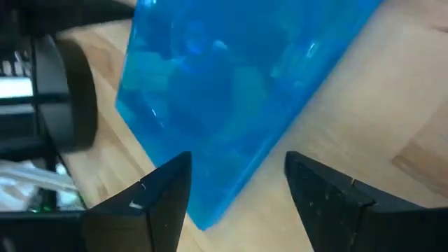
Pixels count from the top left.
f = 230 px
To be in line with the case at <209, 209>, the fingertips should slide 2.0 centimeters left.
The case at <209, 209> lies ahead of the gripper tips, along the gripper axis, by 3.0 centimeters.
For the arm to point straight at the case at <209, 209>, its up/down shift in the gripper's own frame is 5.2 centimeters down.
